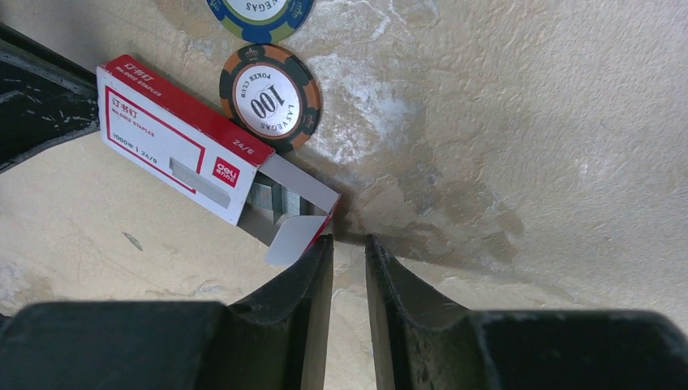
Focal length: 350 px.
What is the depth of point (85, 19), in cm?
13.7
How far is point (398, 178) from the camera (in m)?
0.13
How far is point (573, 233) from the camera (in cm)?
12.3
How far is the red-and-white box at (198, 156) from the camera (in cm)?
12.9
